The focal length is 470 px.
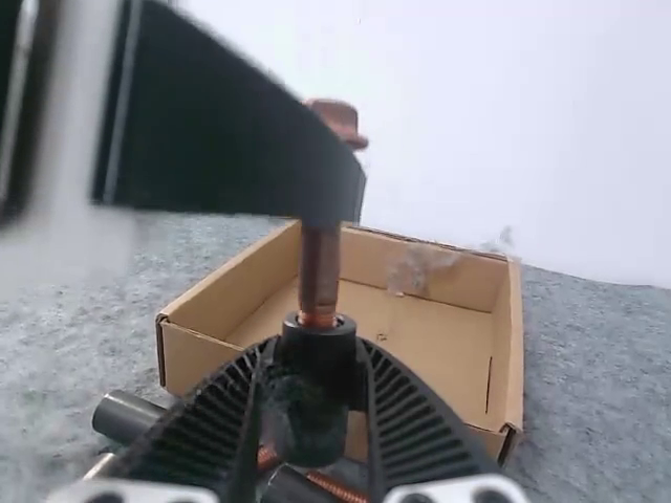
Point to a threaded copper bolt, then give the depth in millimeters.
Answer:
[338, 488], 182 millimeters

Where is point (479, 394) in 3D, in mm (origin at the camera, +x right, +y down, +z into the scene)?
(75, 79, 264)

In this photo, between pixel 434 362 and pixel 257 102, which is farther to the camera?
pixel 434 362

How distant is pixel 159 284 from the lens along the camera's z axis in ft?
1.093

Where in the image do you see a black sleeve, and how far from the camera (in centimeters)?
[311,391], 11.8 centimeters

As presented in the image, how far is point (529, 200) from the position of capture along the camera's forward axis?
0.436m

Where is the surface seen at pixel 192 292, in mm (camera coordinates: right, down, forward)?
(-80, 21, 248)

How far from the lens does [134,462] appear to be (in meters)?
0.081

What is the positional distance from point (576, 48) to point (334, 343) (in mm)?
372

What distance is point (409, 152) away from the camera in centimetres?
46.0

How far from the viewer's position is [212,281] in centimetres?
26.2

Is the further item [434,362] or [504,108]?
[504,108]

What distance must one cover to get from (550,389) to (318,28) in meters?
0.369

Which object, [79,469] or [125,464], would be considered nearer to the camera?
[125,464]

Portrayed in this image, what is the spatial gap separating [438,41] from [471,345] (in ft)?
0.876

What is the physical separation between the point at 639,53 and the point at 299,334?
387 millimetres

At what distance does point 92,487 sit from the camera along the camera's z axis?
7.3cm

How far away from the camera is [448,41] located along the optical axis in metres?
0.411

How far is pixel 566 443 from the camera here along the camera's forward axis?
9.02 inches
